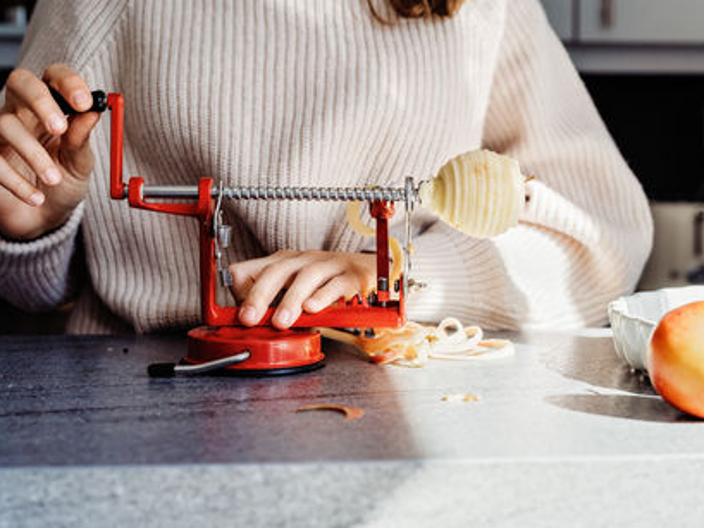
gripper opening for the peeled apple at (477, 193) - 0.065 metres
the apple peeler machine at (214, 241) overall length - 0.271 metres
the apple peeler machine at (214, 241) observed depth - 0.918 metres
